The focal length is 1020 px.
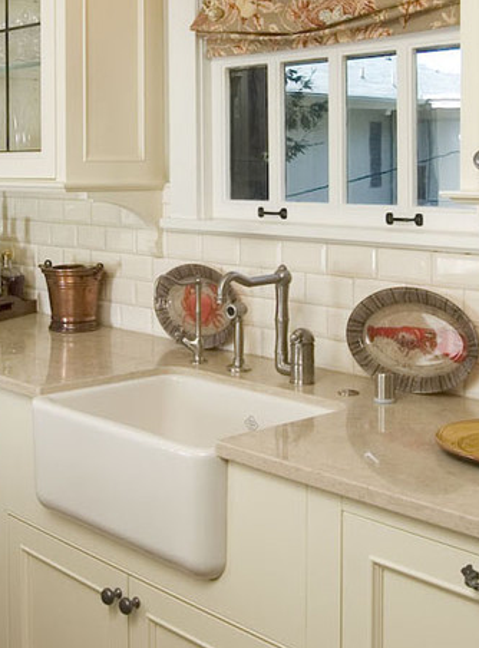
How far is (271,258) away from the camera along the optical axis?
273 centimetres

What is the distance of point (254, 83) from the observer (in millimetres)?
2752

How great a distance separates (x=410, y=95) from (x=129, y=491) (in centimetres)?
111

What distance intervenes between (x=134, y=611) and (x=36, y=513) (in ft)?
1.30

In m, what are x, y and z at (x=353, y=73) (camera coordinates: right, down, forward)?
(0.28, -0.62, 2.50)

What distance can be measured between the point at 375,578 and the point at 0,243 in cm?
235

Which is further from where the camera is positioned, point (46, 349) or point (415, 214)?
point (46, 349)

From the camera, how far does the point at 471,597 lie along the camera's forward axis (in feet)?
5.28

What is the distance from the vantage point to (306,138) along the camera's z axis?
2.64m

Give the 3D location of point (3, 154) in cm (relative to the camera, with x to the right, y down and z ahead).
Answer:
(-71, -51, 297)

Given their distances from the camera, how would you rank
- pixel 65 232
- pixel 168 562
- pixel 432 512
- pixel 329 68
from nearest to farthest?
pixel 432 512 → pixel 168 562 → pixel 329 68 → pixel 65 232

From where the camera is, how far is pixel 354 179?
2.54 meters

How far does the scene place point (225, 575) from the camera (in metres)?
2.00

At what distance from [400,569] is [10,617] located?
1.24m

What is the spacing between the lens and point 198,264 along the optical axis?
291cm

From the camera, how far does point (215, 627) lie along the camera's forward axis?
2.03 metres

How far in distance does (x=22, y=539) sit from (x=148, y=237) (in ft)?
3.27

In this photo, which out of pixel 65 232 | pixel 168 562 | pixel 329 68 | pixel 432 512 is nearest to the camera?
pixel 432 512

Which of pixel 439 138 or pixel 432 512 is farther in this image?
pixel 439 138

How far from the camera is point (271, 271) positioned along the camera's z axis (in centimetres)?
274

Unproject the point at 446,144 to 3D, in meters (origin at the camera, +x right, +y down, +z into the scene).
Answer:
(0.47, -0.41, 2.34)

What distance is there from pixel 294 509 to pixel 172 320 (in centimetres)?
114
